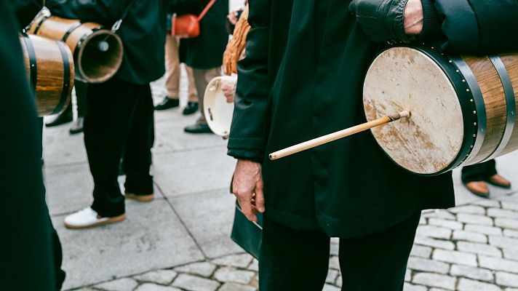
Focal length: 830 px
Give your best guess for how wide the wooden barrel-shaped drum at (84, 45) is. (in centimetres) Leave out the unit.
22

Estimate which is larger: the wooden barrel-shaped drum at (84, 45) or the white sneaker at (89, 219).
wooden barrel-shaped drum

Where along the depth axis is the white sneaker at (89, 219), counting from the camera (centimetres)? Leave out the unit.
352

